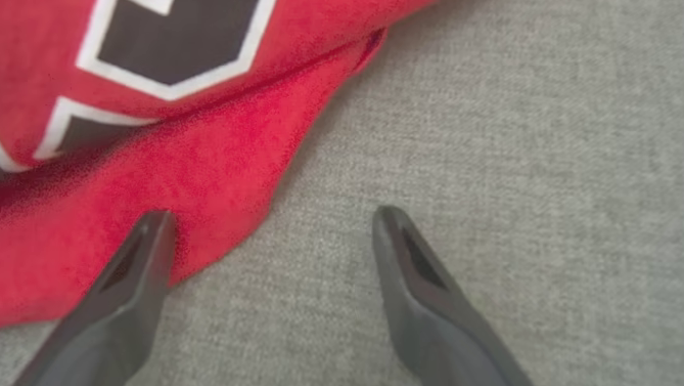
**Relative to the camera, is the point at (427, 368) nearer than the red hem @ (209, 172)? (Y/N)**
Y

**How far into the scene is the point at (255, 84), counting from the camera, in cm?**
10.3

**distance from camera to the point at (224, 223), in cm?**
10.5

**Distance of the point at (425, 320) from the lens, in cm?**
8.1

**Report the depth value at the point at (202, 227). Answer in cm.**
10.5

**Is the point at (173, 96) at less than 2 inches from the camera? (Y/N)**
N

